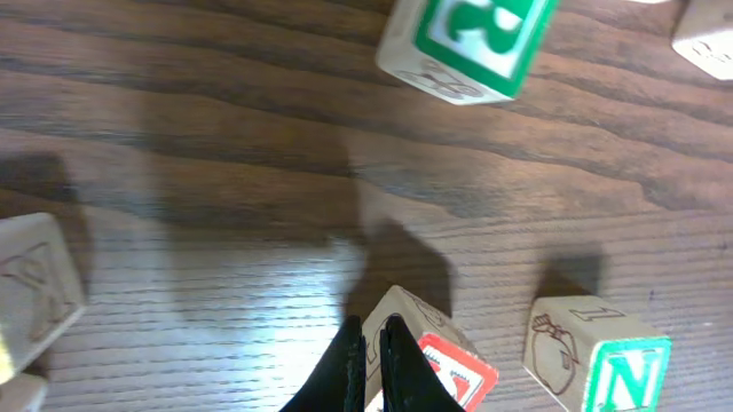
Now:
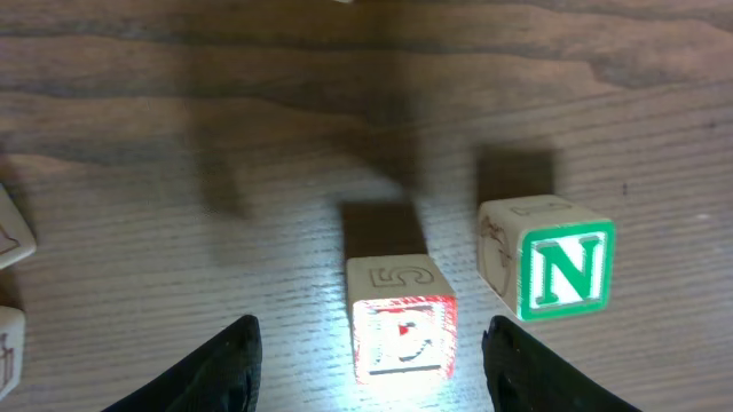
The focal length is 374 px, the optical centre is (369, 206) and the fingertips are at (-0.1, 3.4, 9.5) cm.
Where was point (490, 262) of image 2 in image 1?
[545, 359]
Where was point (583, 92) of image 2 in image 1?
[632, 208]
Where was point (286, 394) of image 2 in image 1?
out of view
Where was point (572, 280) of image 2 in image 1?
[630, 390]
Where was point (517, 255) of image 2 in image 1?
[588, 363]
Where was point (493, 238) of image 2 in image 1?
[553, 337]
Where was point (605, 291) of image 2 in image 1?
[654, 400]
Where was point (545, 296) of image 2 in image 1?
[606, 403]
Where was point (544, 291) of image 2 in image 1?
[606, 398]
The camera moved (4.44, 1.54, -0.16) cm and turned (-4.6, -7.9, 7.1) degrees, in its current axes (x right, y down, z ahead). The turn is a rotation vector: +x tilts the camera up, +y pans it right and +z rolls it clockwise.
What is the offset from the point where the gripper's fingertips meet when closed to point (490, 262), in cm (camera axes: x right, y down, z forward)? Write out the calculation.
Match in image 1: (545, 359)
Lens distortion: small
Corrected for the turn = (545, 359) rotated by (4.6, 7.9, -7.1) degrees = (624, 309)
Parallax in x = 624 − 490 = 134 px
Pixels from centre = 624 − 369 = 255 px
Depth = (focal length × move right − pixels from centre × move ahead) ÷ parallax = (374 × 4.44 − 255 × (-0.16)) ÷ 134 = (1660.56 − (-40.8)) ÷ 134 = 1701.36 ÷ 134 = 12.7 cm
Right of the camera = (x − centre x) × depth ÷ focal length = (490 − 369) × 12.7 ÷ 374 = 4.1 cm
Down from the camera = (y − centre y) × depth ÷ focal length = (262 − 206) × 12.7 ÷ 374 = 1.9 cm
Offset = (right, down, depth) − fingertips = (4.1, 1.9, 12.7) − (-0.1, 3.4, 9.5) = (4.2, -1.5, 3.2) cm
Is that point where the fingertips would close? no
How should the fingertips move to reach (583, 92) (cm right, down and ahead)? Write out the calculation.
Match in image 1: (632, 208)
Lens distortion: small
Corrected for the turn = (632, 208) rotated by (4.6, 7.9, -7.1) degrees = (716, 136)
Parallax in x = 716 − 583 = 133 px
Pixels from centre = 716 − 369 = 347 px
Depth = (focal length × move right − pixels from centre × move ahead) ÷ parallax = (374 × 4.44 − 347 × (-0.16)) ÷ 133 = (1660.56 − (-55.52)) ÷ 133 = 1716.08 ÷ 133 = 12.9 cm
Right of the camera = (x − centre x) × depth ÷ focal length = (583 − 369) × 12.9 ÷ 374 = 7.4 cm
Down from the camera = (y − centre y) × depth ÷ focal length = (92 − 206) × 12.9 ÷ 374 = -3.9 cm
Offset = (right, down, depth) − fingertips = (7.4, -3.9, 12.9) − (-0.1, 3.4, 9.5) = (7.5, -7.3, 3.4) cm
Is that point where the fingertips would close? no
